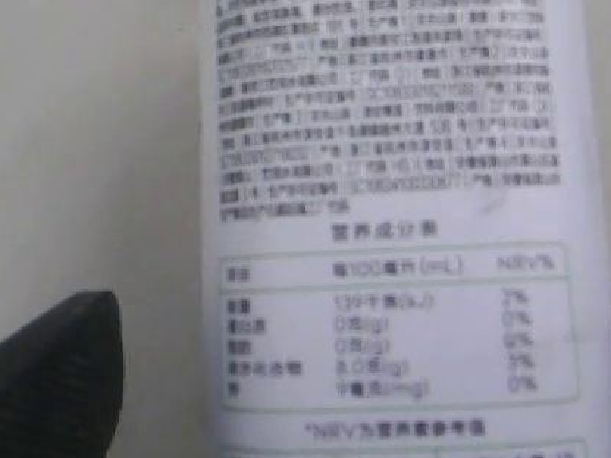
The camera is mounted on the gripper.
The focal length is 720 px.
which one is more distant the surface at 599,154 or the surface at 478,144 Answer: surface at 599,154
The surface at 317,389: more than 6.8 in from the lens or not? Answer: nope
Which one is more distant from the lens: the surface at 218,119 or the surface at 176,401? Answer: surface at 176,401
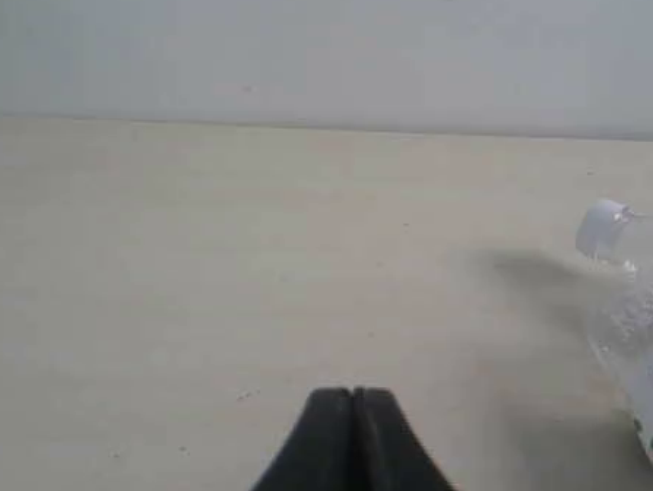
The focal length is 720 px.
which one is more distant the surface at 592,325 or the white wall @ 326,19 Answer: white wall @ 326,19
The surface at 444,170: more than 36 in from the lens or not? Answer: nope
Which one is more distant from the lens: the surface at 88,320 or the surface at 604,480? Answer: surface at 88,320
